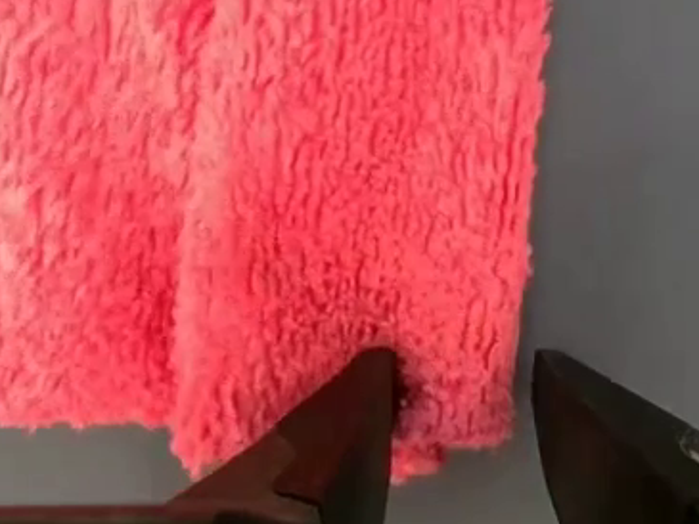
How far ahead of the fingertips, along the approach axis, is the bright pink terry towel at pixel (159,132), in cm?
1.6 cm.
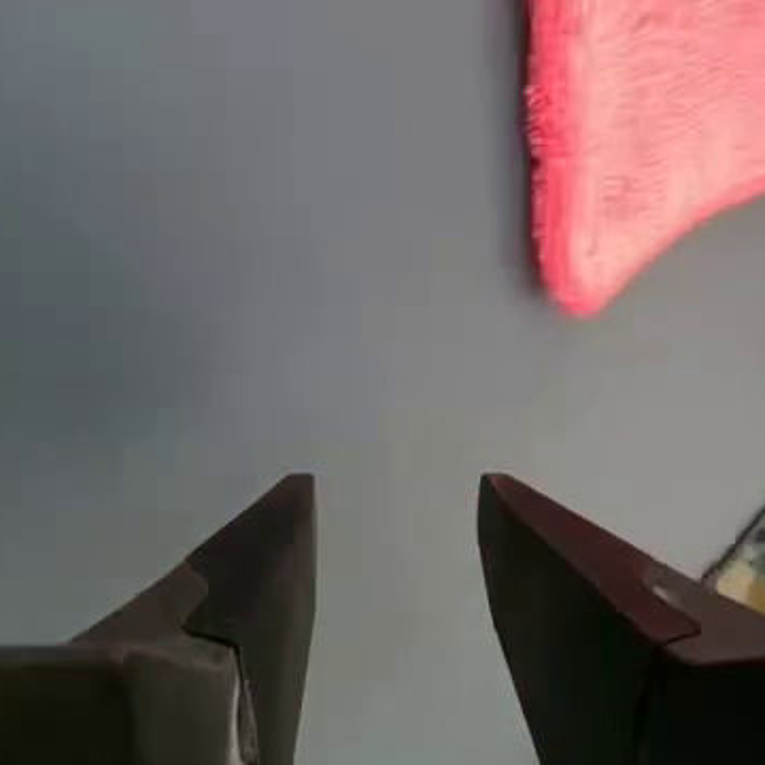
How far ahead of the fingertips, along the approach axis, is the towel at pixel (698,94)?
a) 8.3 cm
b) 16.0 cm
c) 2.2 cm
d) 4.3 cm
a
